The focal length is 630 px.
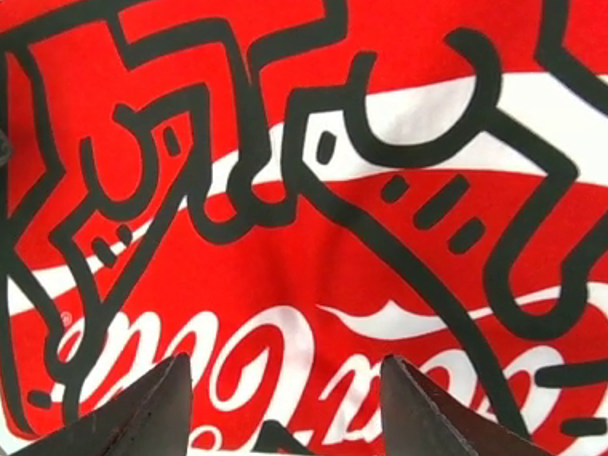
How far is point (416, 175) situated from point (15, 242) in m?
0.15

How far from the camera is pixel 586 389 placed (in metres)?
0.18

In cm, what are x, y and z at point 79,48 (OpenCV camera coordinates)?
(-7.9, -6.3, 22.6)

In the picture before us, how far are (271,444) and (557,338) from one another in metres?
0.10

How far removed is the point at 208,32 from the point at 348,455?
0.14 metres

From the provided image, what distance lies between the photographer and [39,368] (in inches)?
9.29

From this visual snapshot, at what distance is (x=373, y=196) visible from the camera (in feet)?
0.63

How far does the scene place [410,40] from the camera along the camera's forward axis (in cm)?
18.1

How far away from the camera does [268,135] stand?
200 millimetres

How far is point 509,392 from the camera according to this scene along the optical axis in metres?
0.18

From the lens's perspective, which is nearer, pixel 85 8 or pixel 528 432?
pixel 528 432

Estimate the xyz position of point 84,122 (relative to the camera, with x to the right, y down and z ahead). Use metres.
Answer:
(-0.079, -0.038, 0.230)

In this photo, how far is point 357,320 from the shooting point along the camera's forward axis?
0.20 meters

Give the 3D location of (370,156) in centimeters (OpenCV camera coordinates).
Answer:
(2.0, -2.1, 19.0)

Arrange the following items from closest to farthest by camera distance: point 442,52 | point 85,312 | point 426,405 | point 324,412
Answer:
1. point 426,405
2. point 442,52
3. point 324,412
4. point 85,312

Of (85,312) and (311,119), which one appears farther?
(85,312)

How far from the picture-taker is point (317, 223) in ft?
0.65

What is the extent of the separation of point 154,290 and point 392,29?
11.6cm

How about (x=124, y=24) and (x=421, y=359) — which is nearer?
(x=421, y=359)

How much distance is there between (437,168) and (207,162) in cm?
7.4

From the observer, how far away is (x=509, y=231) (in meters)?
0.18

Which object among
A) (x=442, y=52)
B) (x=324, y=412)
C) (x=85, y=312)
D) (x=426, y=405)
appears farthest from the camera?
(x=85, y=312)

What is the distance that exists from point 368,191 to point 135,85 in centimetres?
8.9
